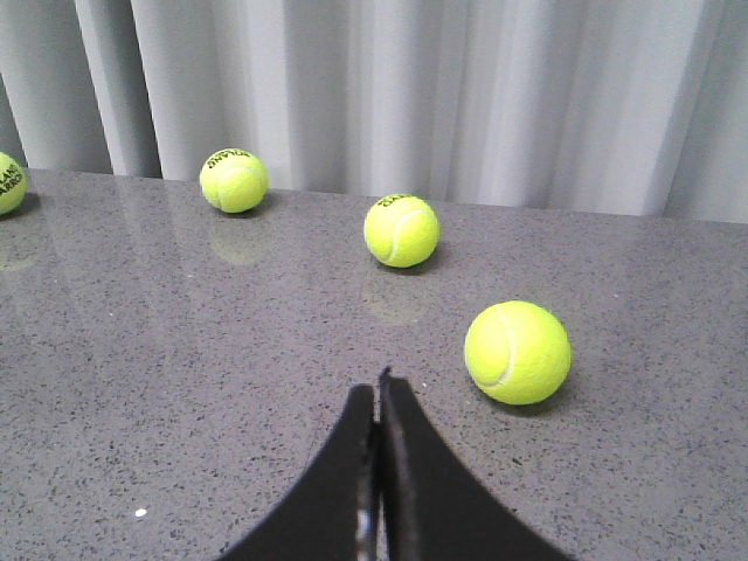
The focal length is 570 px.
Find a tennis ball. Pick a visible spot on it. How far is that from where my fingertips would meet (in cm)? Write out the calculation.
Where the fingertips would meet: at (385, 424), depth ~ 11.7 cm
Tennis ball: at (518, 347), depth ~ 35.3 cm
Forward = object depth - fingertip depth = 35.3 - 11.7 = 23.6 cm
Right of the fingertips ~ 8.8 cm
Down from the fingertips ~ 1.8 cm
Straight-line distance = sqrt(forward**2 + right**2 + down**2) = sqrt(23.6**2 + 8.8**2 + 1.8**2) = 25.3 cm
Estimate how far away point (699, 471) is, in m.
0.341
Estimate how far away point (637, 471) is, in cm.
34.0
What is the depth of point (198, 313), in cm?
46.3
